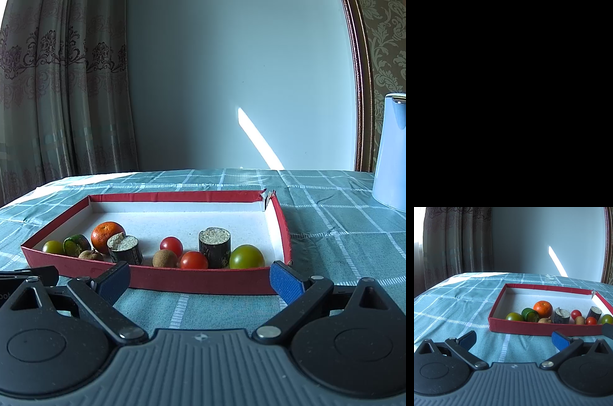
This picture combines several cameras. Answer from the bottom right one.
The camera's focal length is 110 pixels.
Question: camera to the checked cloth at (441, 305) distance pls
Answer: 30.0 centimetres

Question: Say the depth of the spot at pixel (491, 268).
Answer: 131.4 centimetres

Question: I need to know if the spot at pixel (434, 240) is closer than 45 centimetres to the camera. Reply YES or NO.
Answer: NO

